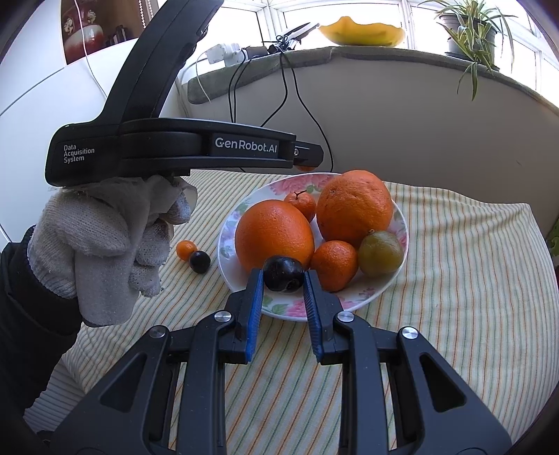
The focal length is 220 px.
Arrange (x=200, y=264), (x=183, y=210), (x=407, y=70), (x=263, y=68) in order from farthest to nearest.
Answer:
(x=263, y=68) > (x=407, y=70) > (x=200, y=264) > (x=183, y=210)

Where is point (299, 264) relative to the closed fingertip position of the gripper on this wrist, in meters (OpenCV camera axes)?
(0.010, -0.011, -0.005)

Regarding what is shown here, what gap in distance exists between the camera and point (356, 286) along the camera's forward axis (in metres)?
0.149

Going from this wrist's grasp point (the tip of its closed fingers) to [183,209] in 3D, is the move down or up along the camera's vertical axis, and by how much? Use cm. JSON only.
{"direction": "up", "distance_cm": 4.2}

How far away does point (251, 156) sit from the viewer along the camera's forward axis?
0.082 meters

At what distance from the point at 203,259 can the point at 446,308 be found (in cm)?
23.9

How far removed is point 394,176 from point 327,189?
0.337 m

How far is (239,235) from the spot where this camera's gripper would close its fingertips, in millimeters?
58

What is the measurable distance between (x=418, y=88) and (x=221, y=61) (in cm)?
52.6

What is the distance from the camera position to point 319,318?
0.077m

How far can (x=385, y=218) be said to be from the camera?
15.4 cm

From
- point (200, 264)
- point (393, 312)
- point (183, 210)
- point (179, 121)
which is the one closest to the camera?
point (179, 121)

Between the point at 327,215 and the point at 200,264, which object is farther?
the point at 200,264

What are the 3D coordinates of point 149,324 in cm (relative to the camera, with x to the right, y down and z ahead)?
(-13.4, 10.6, 17.2)

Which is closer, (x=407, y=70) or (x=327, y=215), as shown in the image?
(x=327, y=215)

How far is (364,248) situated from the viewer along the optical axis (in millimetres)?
141

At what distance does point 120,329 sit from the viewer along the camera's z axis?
168 millimetres

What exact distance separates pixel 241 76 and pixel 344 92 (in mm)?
235

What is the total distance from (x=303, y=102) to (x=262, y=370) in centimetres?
45.2

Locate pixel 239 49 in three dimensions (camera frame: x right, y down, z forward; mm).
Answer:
(-106, -450, 427)

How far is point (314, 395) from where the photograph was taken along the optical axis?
0.365ft

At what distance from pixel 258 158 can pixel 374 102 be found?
15.16 inches

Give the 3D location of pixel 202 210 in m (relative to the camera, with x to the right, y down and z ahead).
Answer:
(-0.115, -0.016, 0.305)

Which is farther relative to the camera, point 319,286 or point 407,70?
point 407,70

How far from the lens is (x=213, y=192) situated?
0.333 m

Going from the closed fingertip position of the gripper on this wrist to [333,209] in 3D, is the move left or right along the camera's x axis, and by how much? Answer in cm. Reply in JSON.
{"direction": "right", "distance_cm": 4.1}

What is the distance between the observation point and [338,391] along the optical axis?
110mm
